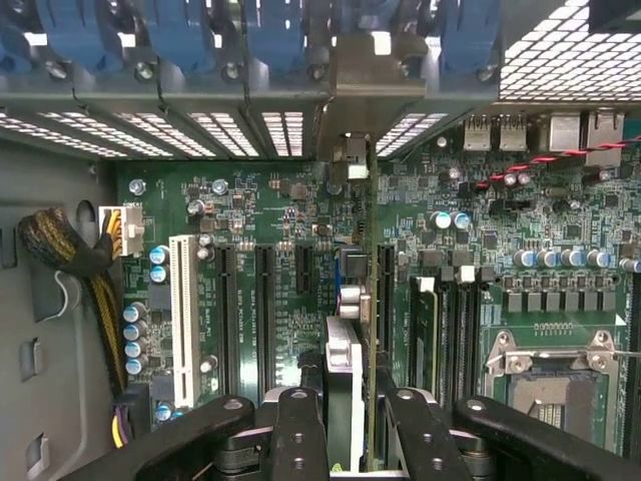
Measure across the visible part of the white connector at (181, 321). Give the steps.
Real size ≈ 1.3 cm
Edge pixels: (172, 322), (198, 321)
Size in the image = √((198 - 172)² + (322 - 321)²) = 26 px
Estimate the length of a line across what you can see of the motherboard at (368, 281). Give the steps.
Real size ≈ 27.6 cm
Edge pixels: (122, 266), (632, 298)
Size in the image = √((632 - 122)² + (298 - 266)²) = 511 px
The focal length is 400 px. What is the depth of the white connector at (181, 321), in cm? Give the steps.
Distance from the camera = focal length × real size / size in the image = 400 × 1.3 / 26 = 20.0 cm
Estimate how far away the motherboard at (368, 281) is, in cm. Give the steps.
Distance from the camera = focal length × real size / size in the image = 400 × 27.6 / 511 = 21.6 cm
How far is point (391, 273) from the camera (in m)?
0.20
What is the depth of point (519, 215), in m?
0.21
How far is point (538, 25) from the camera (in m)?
0.10
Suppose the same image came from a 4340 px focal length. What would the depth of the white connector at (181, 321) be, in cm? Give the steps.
Distance from the camera = focal length × real size / size in the image = 4340 × 1.3 / 26 = 217.0 cm
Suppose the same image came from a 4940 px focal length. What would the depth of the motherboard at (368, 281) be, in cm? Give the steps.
Distance from the camera = focal length × real size / size in the image = 4940 × 27.6 / 511 = 266.8 cm
